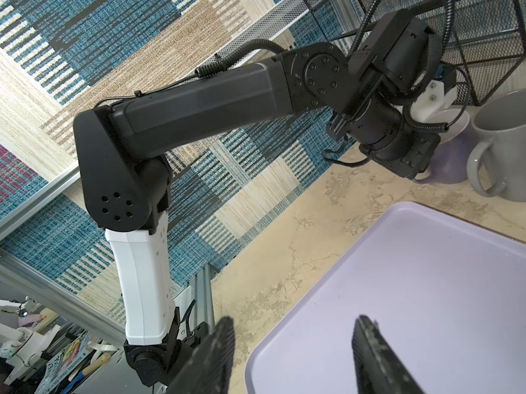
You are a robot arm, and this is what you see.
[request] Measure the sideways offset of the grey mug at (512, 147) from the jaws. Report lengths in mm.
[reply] Something like 258 millimeters to the right.
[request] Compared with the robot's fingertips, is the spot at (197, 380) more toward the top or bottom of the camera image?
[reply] The spot at (197, 380) is closer to the bottom edge than the robot's fingertips.
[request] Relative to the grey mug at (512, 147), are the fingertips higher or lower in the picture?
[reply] The fingertips are lower in the picture.
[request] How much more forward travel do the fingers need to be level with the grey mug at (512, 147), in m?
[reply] Roughly 0.216 meters ahead of the tips.
